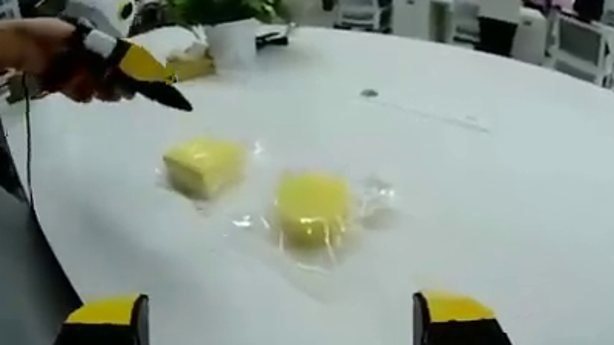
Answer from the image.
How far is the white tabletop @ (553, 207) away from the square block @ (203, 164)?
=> 45.2 cm.
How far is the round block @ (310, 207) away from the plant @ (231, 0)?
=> 65.8 cm.
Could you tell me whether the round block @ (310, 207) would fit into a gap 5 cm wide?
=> No.
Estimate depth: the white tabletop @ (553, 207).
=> 29.9 cm.
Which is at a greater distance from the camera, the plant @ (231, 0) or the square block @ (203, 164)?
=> The plant.
